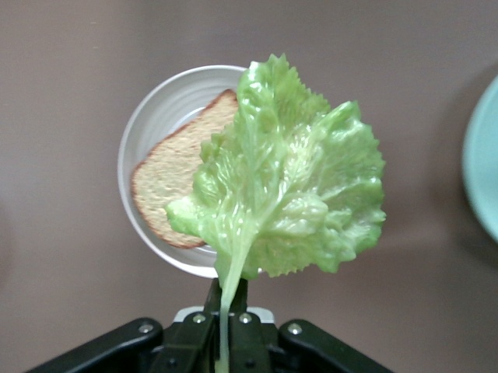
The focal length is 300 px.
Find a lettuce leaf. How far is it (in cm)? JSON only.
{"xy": [285, 197], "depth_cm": 13.8}
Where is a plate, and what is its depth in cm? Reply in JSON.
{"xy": [177, 100], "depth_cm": 29.1}
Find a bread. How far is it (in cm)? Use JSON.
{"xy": [161, 179], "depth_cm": 28.8}
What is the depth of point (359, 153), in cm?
14.8
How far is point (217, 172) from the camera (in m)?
0.15
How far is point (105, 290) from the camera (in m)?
0.35
